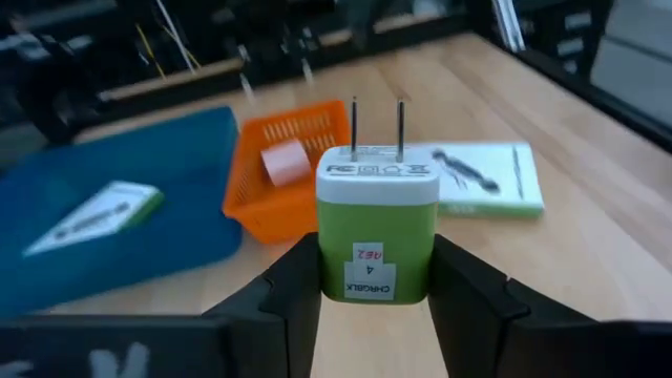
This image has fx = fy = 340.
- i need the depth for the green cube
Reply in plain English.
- The green cube sits 3.4 inches from the camera.
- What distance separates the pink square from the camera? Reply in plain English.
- The estimated depth of the pink square from the camera is 13.8 inches.
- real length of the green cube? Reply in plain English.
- Taking its longest dimension, the green cube measures about 1.7 inches.
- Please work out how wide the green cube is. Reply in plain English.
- The green cube measures 1.2 inches across.
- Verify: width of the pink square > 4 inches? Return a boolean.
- false
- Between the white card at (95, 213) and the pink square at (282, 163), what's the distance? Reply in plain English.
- The white card and the pink square are 8.4 inches apart.
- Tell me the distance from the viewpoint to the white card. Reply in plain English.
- The white card appears at a camera distance of 14.3 inches.
